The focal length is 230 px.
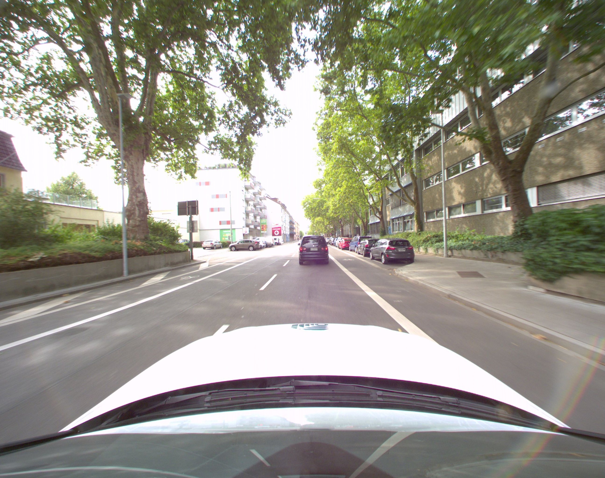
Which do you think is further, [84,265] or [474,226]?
[474,226]

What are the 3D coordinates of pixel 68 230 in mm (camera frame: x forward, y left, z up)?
(12716, 13371, 398)

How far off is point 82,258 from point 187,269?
4909 millimetres

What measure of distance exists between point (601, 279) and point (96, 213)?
3618 cm

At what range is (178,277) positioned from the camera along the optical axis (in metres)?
10.6

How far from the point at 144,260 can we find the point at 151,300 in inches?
296

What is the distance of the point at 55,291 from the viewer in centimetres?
805

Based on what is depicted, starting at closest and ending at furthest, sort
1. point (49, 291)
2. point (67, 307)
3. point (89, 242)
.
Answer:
1. point (67, 307)
2. point (49, 291)
3. point (89, 242)

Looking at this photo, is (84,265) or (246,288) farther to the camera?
(84,265)

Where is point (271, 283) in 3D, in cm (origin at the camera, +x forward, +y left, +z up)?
(811, 126, -161)

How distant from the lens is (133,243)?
1253 centimetres

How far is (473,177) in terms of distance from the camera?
18.7 meters

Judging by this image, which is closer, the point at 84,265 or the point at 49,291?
the point at 49,291

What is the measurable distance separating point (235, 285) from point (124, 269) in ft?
23.1

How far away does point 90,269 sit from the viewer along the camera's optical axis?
368 inches

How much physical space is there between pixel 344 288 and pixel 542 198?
14.8m

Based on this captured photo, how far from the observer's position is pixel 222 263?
1645 cm

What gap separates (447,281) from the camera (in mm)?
7012

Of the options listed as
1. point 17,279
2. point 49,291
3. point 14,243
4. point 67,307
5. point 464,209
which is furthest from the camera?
point 464,209

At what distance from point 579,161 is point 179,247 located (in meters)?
24.1

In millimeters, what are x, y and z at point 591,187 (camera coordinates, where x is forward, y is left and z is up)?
(11038, -13893, 2405)

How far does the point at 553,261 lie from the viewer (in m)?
4.72

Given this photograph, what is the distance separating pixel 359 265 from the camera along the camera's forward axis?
12589 millimetres
